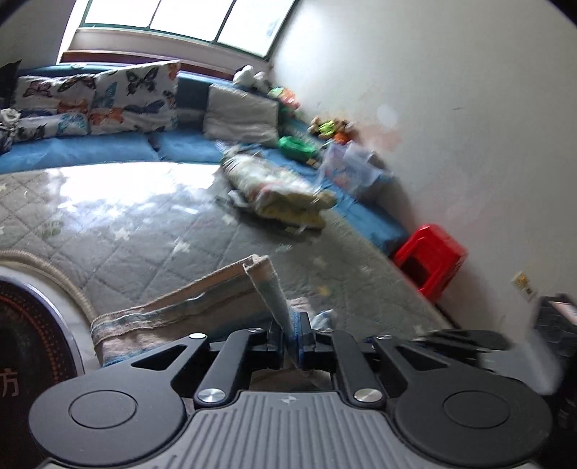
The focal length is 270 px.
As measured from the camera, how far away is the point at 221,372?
0.07 meters

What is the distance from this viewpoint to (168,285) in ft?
0.82

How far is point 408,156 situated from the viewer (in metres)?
1.60

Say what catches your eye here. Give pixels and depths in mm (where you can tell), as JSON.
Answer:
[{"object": "striped cloth", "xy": [202, 299]}, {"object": "round dark rug", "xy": [32, 346]}, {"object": "red stool", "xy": [431, 261], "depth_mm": 1275}, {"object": "quilted mat", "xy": [151, 231], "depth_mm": 297}]

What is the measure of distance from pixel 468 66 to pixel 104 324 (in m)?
2.06

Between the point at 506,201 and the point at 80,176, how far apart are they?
182.1cm

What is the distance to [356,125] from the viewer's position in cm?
184.3

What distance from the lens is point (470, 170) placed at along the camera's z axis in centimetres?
131.2

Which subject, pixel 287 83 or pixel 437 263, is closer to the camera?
pixel 437 263

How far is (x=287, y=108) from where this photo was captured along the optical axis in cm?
205.1

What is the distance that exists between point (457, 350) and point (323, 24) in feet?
9.20

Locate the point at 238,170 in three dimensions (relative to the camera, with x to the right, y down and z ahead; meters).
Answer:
(-0.092, -0.148, 0.454)

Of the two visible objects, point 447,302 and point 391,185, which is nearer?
point 447,302

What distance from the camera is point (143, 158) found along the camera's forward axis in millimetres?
1101

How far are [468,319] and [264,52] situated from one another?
312.8 centimetres

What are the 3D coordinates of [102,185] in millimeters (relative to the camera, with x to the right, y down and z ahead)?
(-279, -103, 318)

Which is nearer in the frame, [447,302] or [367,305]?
[367,305]

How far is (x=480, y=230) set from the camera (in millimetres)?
1319
